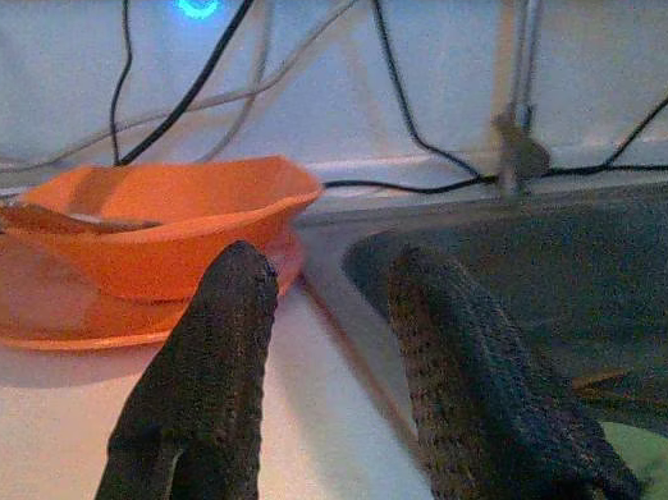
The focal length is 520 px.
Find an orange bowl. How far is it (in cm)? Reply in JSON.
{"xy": [175, 250], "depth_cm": 24.2}
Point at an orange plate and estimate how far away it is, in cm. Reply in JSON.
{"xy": [1, 290], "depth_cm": 29.9}
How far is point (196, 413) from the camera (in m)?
0.060
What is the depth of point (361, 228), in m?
0.431
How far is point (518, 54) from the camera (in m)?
0.477
